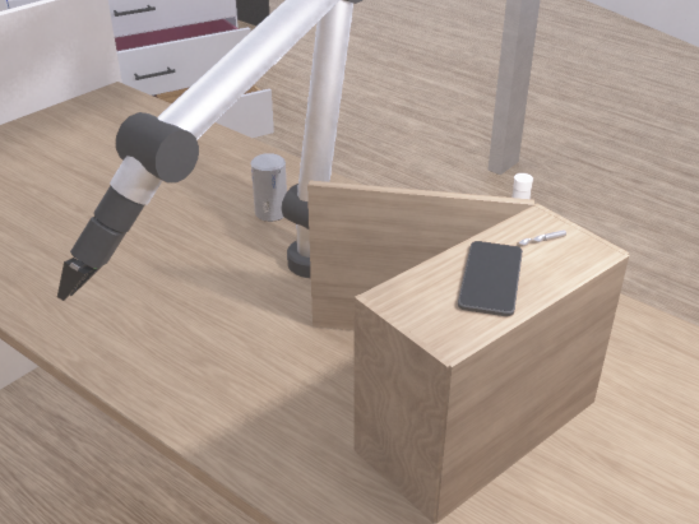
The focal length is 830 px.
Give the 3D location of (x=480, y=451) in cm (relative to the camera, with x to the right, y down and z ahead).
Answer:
(17.0, 24.7, 106.6)

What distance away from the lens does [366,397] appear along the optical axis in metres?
1.092

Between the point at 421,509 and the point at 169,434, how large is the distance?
38.2 centimetres

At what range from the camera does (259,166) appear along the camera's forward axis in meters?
1.598

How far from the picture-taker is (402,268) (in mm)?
1300

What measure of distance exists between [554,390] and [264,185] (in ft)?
2.402

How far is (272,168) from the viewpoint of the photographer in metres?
1.594

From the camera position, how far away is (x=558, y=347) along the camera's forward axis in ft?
3.528

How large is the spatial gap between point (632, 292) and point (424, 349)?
6.150 feet

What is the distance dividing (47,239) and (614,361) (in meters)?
1.063

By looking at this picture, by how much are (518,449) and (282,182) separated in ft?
2.404

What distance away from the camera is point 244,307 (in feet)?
4.741

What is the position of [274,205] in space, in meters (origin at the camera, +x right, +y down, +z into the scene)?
(-0.145, -0.110, 1.640)

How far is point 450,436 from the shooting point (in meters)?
0.992

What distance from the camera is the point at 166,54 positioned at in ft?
8.505

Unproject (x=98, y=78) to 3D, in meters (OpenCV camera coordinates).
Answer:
(-0.634, -0.467, 2.156)

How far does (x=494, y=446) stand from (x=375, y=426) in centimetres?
16.0

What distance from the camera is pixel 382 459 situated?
1126 millimetres
